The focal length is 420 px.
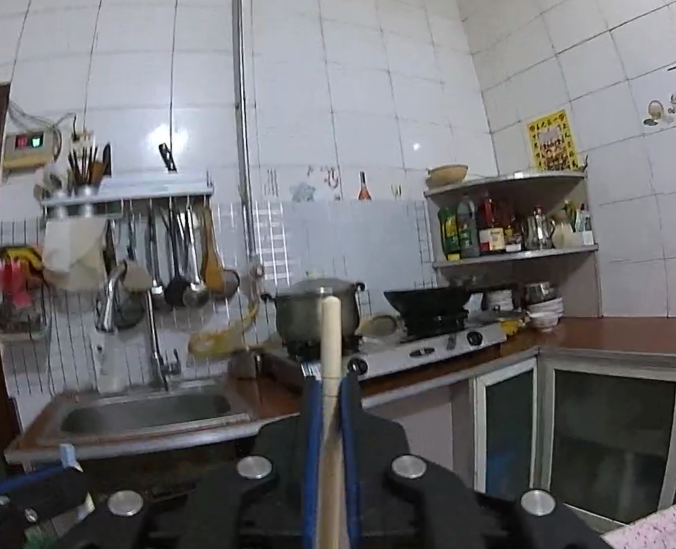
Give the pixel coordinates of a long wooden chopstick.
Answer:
(327, 511)

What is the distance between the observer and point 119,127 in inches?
50.57

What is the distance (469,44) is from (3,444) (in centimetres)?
294.4

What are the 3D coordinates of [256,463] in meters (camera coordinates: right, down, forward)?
(-0.016, 0.038, 0.076)

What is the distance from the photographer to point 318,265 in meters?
1.587

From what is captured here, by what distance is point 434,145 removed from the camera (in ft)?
6.219

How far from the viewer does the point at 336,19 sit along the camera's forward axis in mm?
1712

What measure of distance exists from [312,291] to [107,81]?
3.603 ft

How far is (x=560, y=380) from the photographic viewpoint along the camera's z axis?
1207 mm

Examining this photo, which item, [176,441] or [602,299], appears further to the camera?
[602,299]

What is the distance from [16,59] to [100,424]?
1.380m

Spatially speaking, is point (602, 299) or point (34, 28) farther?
point (602, 299)

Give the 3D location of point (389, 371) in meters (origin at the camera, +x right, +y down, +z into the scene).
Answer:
(0.137, 0.255, 1.080)

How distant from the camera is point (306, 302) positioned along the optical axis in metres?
1.151

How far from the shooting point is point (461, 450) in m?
1.175

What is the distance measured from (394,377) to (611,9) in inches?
70.20

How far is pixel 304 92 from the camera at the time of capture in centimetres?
161.4
